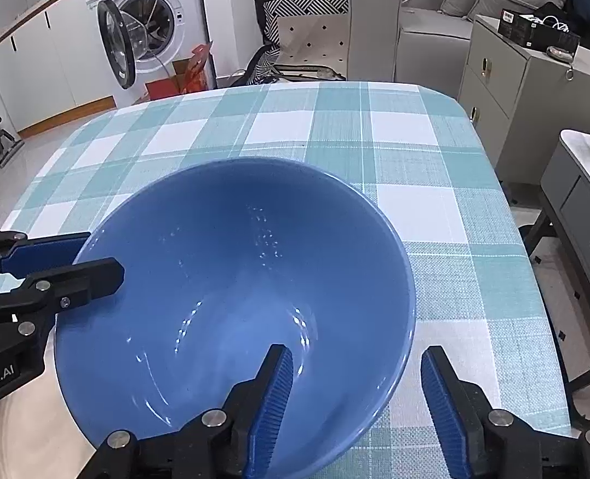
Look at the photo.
Q: What distance separates the big blue bowl seen at (231, 303) from the camera, in inches?
A: 7.9 inches
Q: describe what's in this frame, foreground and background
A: A robot gripper is holding or reaching around a large blue bowl, with black fingers visible at the left and bottom edges. The bowl is tilted over a table with a checkered covering. Behind the table there's a front-loading washing machine, a chair, some cushioned seating and grey cabinets.
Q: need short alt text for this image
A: Wrist-camera view of black robot gripper fingers around a blue bowl at a checkered table.
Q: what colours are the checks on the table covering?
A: The checks are pale teal and white.
